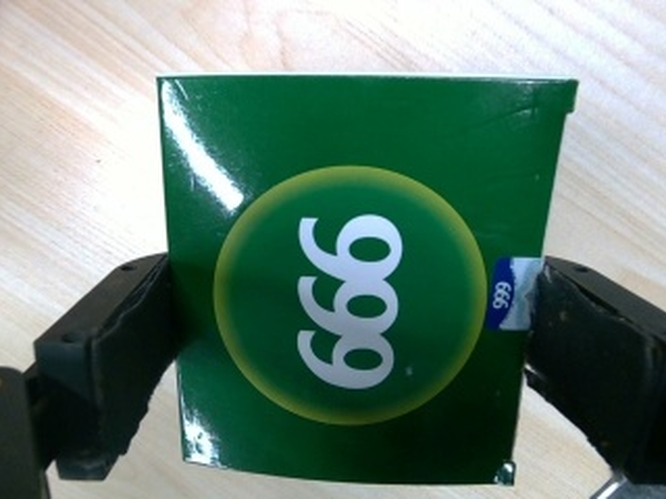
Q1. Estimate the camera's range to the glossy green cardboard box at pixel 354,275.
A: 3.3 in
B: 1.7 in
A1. A: 3.3 in

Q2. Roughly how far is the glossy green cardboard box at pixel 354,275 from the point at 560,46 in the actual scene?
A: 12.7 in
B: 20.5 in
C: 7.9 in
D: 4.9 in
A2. D: 4.9 in

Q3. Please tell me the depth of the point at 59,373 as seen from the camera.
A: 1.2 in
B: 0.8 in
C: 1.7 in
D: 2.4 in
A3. D: 2.4 in

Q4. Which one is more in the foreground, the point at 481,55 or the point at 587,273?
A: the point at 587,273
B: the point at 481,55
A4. A: the point at 587,273

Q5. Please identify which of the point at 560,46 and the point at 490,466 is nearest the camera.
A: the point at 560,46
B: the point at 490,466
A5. B: the point at 490,466

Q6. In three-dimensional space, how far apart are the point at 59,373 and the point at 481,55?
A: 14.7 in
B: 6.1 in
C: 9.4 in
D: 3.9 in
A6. B: 6.1 in

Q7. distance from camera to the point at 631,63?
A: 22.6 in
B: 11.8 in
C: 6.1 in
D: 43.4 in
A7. C: 6.1 in

